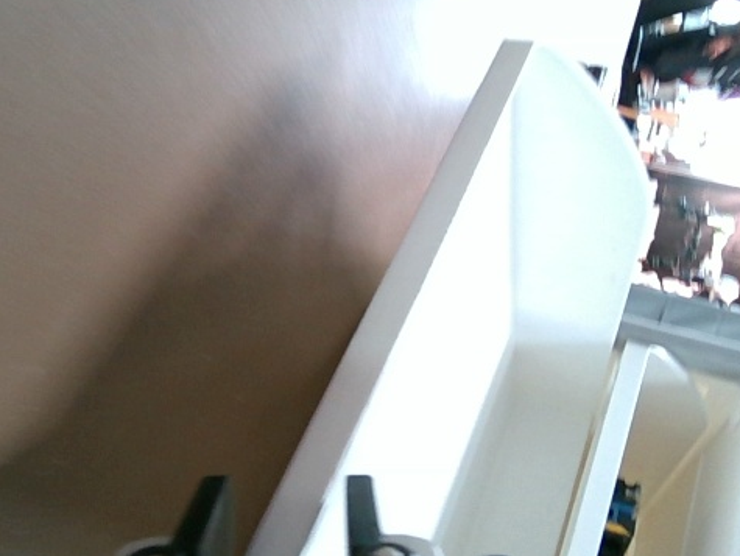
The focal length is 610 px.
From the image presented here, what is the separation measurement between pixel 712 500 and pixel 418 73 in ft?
0.947

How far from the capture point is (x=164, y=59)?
0.164 metres

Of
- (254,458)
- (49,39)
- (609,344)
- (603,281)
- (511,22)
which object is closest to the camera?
(49,39)

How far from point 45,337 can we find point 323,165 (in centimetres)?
14.4

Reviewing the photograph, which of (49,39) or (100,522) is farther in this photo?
(100,522)

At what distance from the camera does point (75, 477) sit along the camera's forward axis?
17.8 cm

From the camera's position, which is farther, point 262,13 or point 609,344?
point 609,344

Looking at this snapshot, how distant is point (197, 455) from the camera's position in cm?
23.5

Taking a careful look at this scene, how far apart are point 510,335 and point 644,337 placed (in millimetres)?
80

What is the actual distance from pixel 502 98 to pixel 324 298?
0.146 meters

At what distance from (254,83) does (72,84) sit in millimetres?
74

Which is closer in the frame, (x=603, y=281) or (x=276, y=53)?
(x=276, y=53)

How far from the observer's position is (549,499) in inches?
13.74

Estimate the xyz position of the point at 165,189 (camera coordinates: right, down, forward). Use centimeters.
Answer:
(-6.2, -2.7, 17.9)

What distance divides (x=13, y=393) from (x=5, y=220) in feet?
0.151

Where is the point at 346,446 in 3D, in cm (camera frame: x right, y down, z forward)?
(-0.5, 3.8, 13.7)

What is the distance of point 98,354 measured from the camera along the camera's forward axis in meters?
0.172

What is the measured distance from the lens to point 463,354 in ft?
1.015

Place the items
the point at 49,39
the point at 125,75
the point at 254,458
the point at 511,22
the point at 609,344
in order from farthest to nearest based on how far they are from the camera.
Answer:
the point at 511,22 → the point at 609,344 → the point at 254,458 → the point at 125,75 → the point at 49,39

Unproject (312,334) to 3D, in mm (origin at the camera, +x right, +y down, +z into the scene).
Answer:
(-29, 28, 302)

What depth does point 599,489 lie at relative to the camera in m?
0.333

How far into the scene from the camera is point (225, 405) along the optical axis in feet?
0.804

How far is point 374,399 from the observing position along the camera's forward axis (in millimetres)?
143
